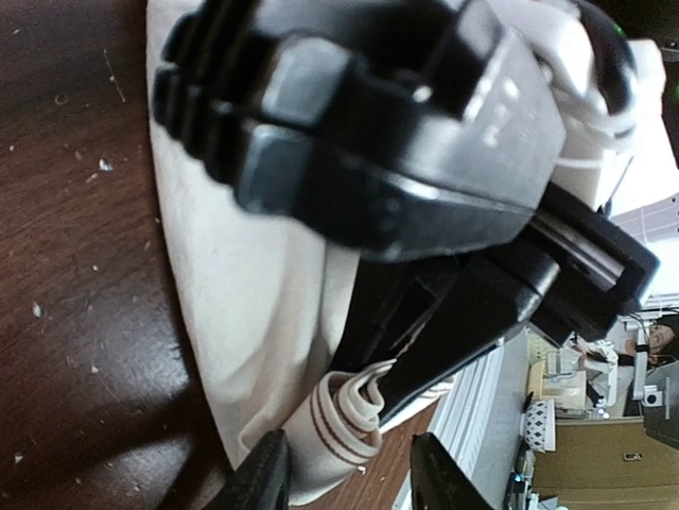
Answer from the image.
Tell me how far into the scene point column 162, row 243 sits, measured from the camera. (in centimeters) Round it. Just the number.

9

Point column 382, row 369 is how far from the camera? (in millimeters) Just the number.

104

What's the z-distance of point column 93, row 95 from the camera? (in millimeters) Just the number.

71

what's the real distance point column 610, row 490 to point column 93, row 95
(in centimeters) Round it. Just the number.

307

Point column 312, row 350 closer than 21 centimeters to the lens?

Yes

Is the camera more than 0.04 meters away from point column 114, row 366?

Yes

